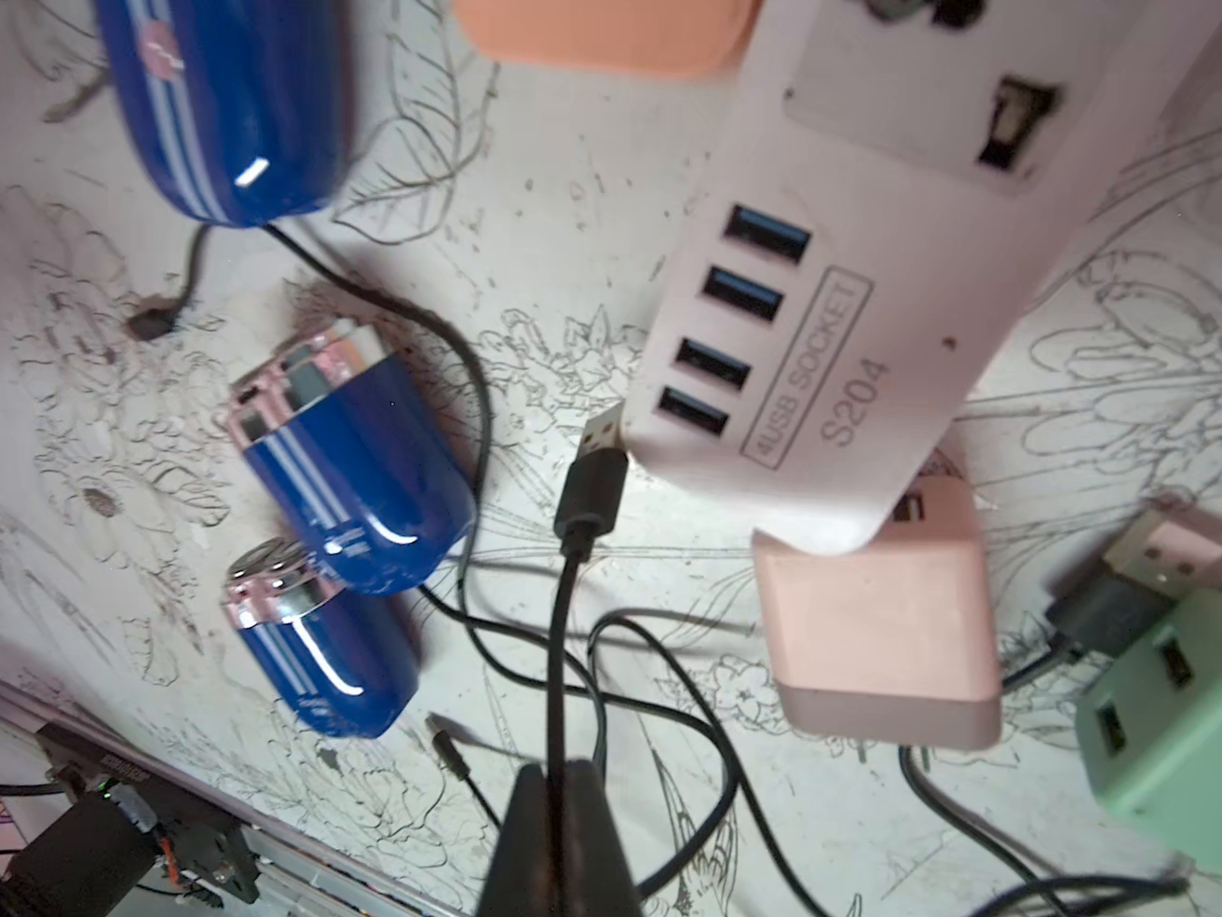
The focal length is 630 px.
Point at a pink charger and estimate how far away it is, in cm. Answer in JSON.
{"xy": [885, 641], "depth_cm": 12.3}
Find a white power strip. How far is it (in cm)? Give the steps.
Position in the image: (885, 282)
Endpoints: (756, 27), (1071, 249)
Apparent size = sqrt((1071 - 756)^2 + (249 - 27)^2) = 385 px
Real size ≈ 5.3 cm
Depth = focal length * real size / apparent size = 630 * 5.3 / 385 = 8.7 cm
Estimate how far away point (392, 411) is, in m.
0.163
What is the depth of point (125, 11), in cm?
13.1
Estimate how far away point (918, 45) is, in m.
0.082
